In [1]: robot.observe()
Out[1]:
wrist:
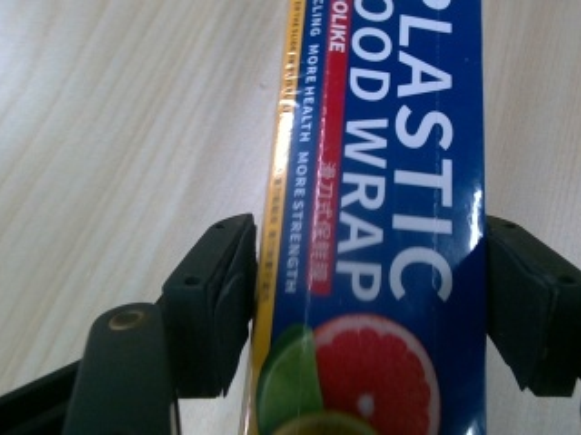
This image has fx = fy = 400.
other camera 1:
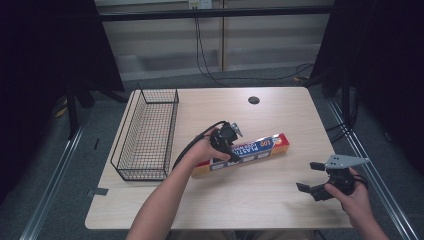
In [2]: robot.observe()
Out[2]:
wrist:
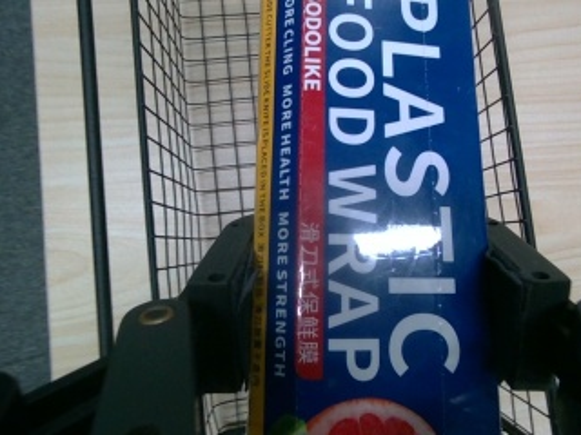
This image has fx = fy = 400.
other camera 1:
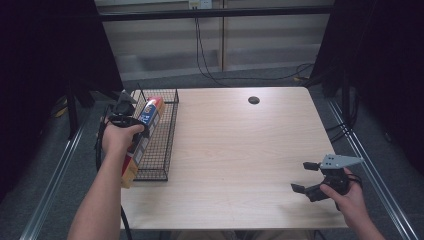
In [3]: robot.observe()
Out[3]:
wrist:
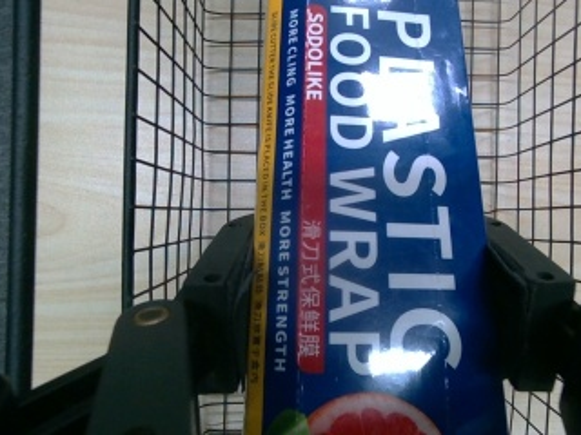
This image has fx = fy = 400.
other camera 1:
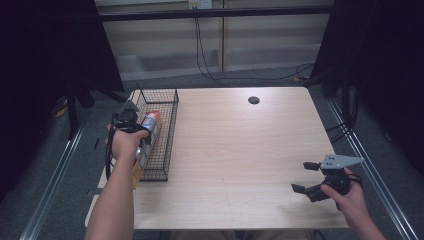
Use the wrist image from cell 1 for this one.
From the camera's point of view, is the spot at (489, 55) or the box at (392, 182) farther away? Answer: The spot at (489, 55)
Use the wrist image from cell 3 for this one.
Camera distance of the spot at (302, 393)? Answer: 6.7 cm
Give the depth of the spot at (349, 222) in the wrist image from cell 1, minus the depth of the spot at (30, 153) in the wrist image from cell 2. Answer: -83.2 cm
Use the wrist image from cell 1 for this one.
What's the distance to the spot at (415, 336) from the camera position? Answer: 7.5 cm
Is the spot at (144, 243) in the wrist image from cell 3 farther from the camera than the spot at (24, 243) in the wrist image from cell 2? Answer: No
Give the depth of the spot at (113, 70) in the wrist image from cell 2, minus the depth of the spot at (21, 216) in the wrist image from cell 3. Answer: 16.5 cm
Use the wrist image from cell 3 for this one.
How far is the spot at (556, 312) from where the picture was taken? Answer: 6.7 cm
